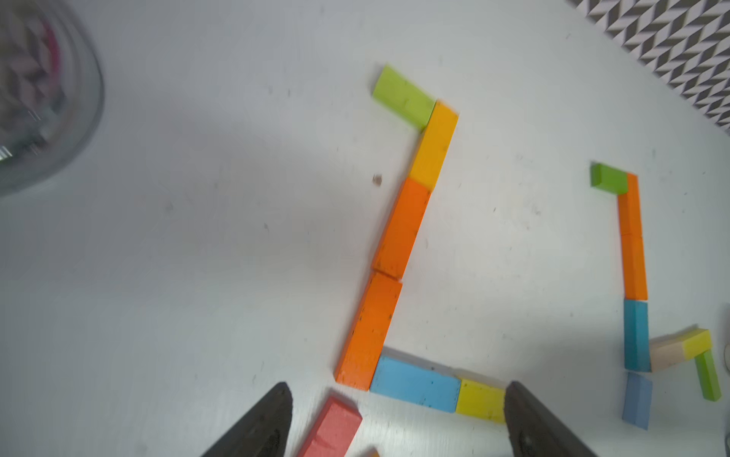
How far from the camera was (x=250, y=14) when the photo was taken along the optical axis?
229mm

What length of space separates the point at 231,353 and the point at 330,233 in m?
0.115

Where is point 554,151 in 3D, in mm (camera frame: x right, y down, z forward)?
(232, -122, 355)

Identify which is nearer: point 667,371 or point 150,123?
point 150,123

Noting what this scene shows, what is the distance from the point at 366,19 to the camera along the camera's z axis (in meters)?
0.274

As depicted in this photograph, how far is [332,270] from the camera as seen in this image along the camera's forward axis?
22.6cm

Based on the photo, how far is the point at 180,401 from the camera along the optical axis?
6.97 inches

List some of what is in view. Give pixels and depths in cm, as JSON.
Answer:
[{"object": "loose red wooden block", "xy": [334, 425], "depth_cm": 19.9}]

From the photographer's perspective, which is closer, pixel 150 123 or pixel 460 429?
pixel 150 123

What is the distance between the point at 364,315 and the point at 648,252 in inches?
18.70

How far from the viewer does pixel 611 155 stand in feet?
1.327

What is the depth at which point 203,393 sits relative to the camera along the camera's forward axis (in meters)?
0.182

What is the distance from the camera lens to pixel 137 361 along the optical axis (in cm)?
17.2

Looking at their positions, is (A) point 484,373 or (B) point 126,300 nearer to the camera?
(B) point 126,300

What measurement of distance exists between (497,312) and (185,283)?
0.951 ft

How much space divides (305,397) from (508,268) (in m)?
0.243

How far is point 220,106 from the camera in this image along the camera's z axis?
0.690ft

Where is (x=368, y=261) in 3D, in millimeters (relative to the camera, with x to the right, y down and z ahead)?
(-16, 15, 239)
